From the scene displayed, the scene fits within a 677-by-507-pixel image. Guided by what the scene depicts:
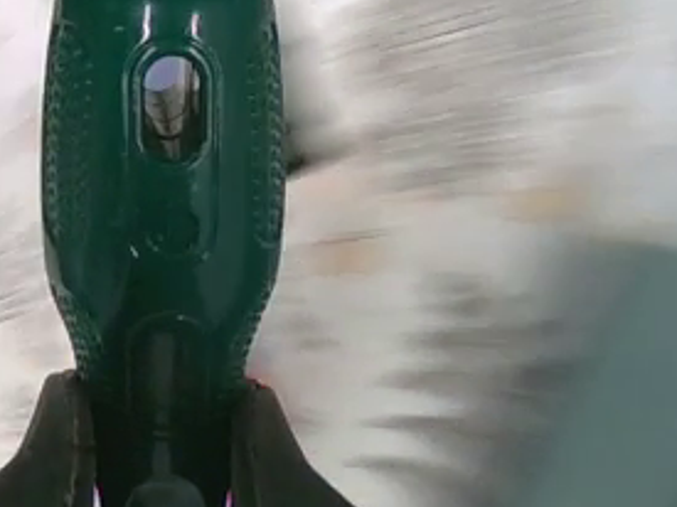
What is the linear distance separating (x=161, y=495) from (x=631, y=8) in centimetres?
22.3

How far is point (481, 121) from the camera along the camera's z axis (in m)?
0.287

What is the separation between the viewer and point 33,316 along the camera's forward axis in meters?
0.267

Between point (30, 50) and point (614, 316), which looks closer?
point (30, 50)

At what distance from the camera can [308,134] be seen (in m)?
0.277

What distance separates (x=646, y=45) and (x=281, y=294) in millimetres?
126

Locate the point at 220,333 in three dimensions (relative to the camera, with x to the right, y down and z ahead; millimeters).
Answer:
(-15, 10, 122)

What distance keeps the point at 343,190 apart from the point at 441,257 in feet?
0.115

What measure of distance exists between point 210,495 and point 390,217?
0.546 feet

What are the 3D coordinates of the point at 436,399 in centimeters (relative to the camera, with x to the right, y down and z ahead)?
(2.8, 4.4, 29.5)

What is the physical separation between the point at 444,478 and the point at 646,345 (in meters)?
0.072

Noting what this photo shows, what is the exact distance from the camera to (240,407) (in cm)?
12.8

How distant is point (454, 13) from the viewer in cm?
28.2

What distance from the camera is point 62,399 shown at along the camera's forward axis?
12.6cm

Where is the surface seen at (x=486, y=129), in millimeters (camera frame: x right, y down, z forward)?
(41, -35, 288)

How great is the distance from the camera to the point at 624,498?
243mm

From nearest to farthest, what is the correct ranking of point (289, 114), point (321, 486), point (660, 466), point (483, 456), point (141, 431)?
point (321, 486)
point (141, 431)
point (660, 466)
point (289, 114)
point (483, 456)

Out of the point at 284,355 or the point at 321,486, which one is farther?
the point at 284,355

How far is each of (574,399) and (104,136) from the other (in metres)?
0.199

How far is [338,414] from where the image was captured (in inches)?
11.37

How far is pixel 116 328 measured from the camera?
11.8 centimetres

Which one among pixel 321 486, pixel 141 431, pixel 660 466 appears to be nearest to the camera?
pixel 321 486

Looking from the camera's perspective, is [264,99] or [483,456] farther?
[483,456]
